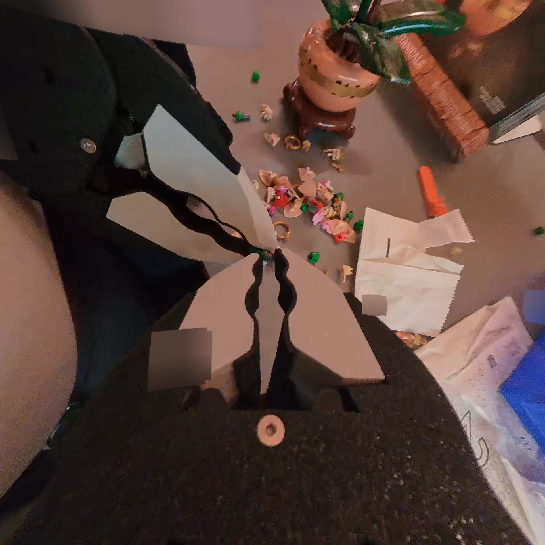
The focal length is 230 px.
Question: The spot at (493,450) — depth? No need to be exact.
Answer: 19 centimeters

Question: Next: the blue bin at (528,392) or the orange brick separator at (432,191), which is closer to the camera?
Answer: the blue bin

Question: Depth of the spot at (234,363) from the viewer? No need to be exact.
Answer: 7 centimeters

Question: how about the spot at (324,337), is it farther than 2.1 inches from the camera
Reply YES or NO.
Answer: YES

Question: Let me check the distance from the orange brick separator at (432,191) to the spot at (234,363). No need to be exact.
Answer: 31 centimeters

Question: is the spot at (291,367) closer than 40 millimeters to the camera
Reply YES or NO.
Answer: NO

